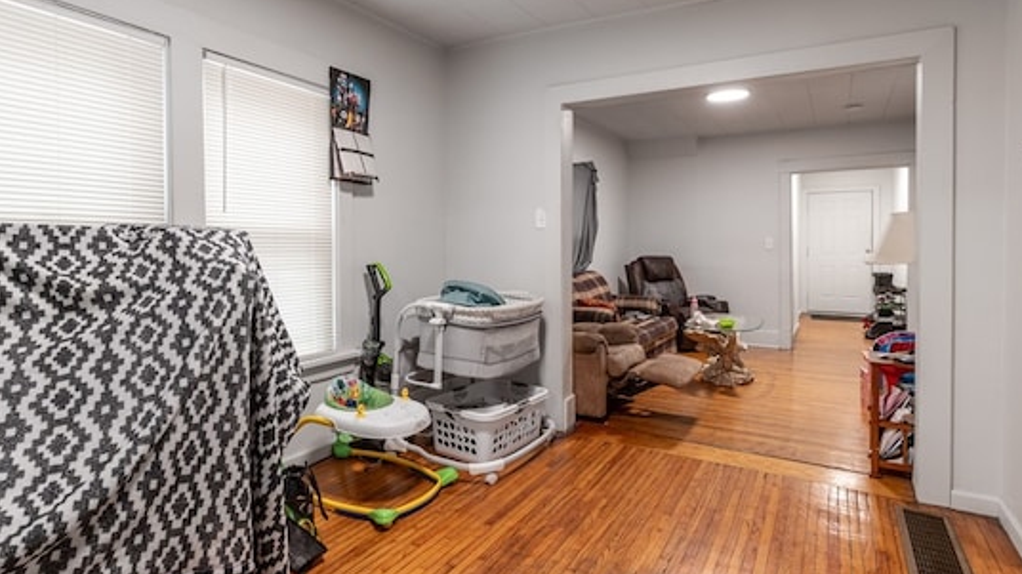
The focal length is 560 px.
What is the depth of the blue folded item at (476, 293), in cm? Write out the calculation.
Opposite edges: (439, 292), (504, 299)
Real size ≈ 34.9 cm
Size in pixels = √((504 - 439)² + (299 - 292)²) = 65 px
Depth = focal length × real size / size in pixels = 560 × 34.9 / 65 = 300.7 cm
